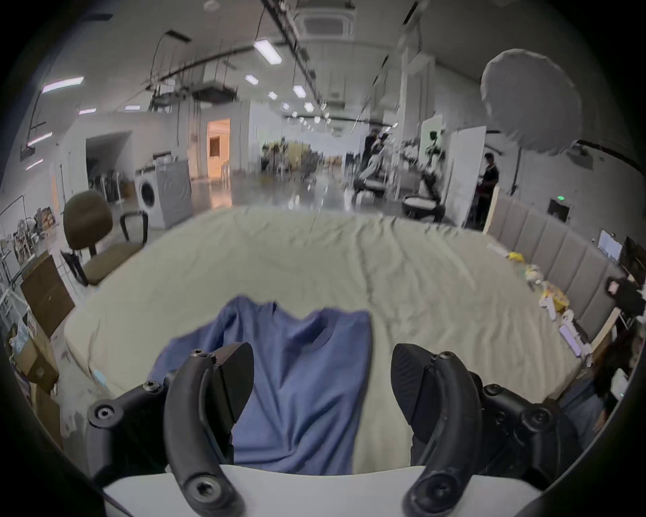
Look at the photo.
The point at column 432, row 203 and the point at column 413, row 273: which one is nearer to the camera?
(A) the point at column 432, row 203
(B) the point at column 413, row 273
(B)
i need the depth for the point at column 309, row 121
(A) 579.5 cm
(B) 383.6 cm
(A)
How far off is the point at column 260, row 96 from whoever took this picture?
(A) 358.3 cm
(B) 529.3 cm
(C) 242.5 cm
(B)
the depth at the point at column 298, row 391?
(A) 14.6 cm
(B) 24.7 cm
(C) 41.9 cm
(B)
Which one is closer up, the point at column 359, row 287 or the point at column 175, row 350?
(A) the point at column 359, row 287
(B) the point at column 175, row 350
(B)
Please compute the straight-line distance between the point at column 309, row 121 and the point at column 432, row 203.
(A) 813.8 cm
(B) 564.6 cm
(B)
